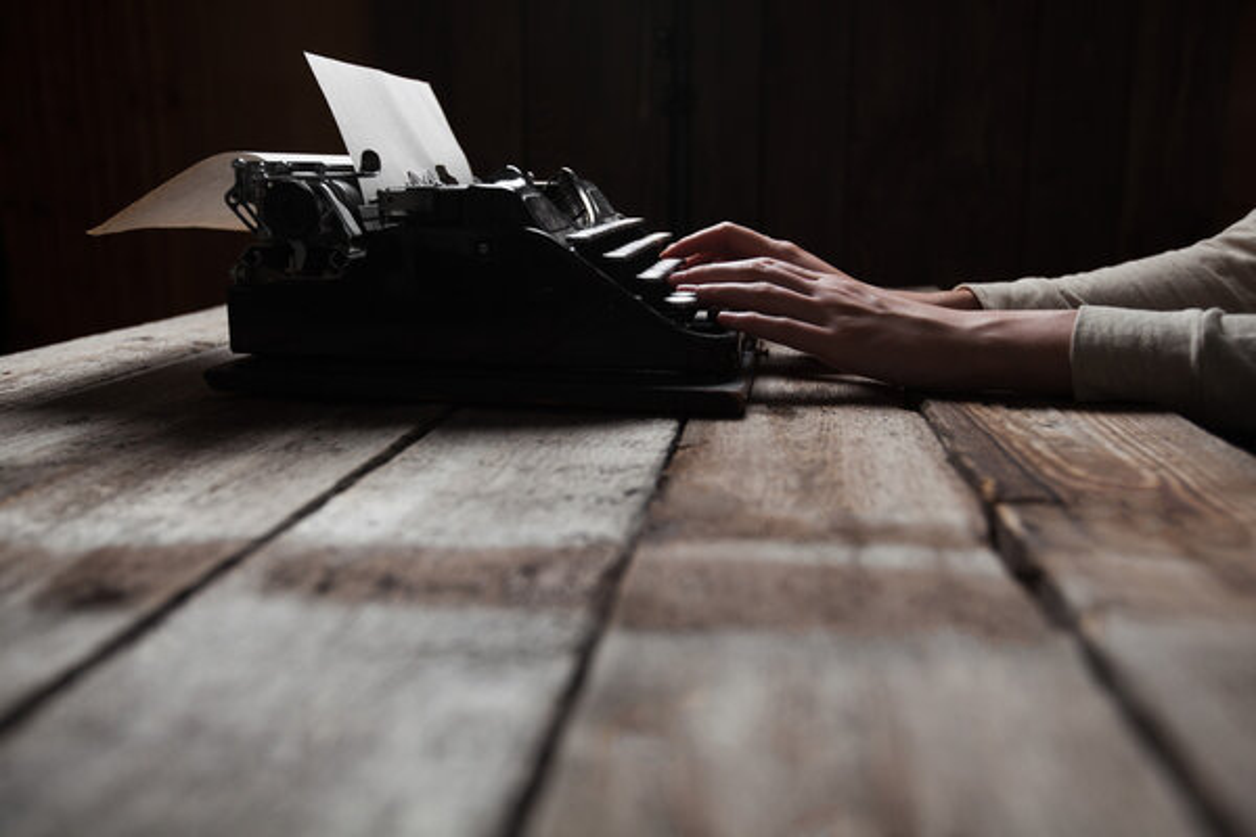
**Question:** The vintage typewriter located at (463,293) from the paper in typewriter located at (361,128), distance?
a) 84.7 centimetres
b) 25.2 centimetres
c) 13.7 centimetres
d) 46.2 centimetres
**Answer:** c

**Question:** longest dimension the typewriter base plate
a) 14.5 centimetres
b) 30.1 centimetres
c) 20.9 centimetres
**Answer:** b

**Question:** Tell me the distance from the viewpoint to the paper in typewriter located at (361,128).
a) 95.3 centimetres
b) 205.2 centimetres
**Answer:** a

